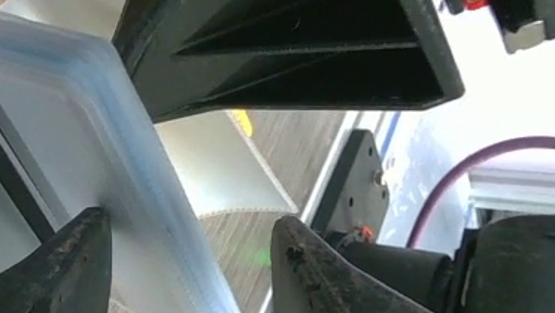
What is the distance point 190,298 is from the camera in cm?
14.7

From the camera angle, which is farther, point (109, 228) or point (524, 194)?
point (524, 194)

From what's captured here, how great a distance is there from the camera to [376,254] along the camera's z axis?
0.339 meters

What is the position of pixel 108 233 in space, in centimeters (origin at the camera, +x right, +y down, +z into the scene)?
(-3.6, 1.7, 13.5)

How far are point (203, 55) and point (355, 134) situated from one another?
273mm

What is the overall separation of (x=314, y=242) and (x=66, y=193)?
68 millimetres

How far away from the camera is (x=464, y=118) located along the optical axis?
632mm

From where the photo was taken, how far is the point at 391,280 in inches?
12.76

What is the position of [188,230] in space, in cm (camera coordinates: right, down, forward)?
(-1.9, 1.6, 13.5)

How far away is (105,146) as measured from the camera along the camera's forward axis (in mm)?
122

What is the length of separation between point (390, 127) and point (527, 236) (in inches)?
6.44

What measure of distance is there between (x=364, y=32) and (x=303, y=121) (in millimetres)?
225

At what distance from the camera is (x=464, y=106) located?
641 mm

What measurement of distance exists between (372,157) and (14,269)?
318 mm

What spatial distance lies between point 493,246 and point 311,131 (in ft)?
0.343

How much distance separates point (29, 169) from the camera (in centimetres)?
16.1

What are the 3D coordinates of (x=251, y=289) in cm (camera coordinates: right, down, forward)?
(-1.3, 6.2, 30.0)

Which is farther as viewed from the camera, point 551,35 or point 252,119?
point 252,119

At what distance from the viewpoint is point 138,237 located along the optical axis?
0.142 m

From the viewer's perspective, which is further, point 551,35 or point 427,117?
point 427,117

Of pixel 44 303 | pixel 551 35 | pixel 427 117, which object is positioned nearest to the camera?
pixel 44 303

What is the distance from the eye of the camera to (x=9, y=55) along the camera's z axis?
0.404ft

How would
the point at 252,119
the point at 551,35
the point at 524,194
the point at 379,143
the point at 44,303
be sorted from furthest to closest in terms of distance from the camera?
1. the point at 524,194
2. the point at 379,143
3. the point at 252,119
4. the point at 551,35
5. the point at 44,303
